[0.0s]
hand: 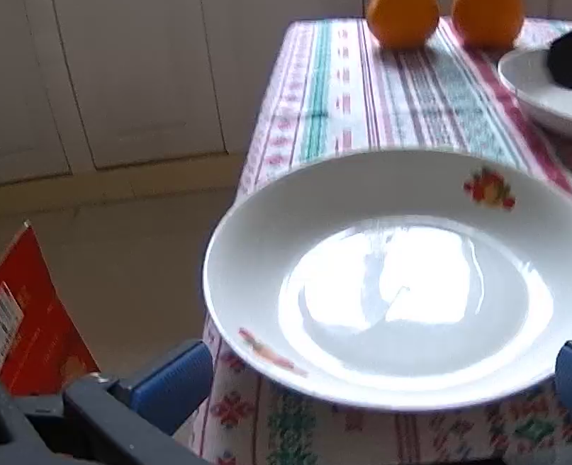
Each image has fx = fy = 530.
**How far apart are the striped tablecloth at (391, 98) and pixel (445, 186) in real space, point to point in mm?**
172 mm

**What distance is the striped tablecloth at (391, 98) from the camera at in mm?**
433 mm

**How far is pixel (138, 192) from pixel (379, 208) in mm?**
1231 mm

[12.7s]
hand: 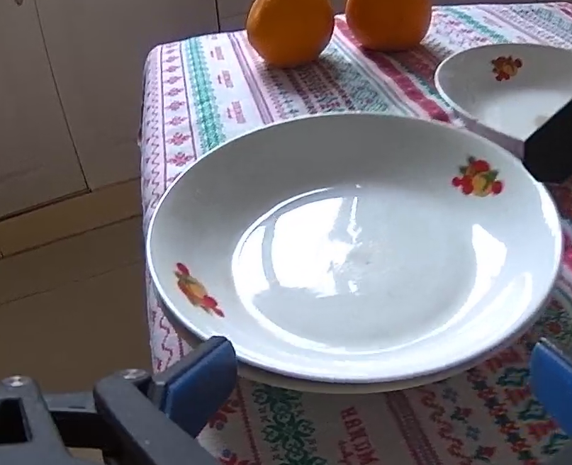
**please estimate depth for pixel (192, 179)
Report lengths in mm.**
257 mm

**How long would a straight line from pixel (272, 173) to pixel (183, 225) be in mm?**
62 mm

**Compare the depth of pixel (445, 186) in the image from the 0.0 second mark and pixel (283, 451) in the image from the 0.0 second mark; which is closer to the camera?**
Pixel (283, 451) in the image from the 0.0 second mark

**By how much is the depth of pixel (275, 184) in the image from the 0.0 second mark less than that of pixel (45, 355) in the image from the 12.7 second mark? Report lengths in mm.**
699 mm

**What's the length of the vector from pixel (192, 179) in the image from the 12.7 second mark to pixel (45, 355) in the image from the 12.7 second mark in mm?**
892 mm

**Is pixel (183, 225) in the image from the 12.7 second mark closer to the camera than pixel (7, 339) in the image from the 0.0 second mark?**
Yes

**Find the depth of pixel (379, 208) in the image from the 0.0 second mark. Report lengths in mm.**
288 mm

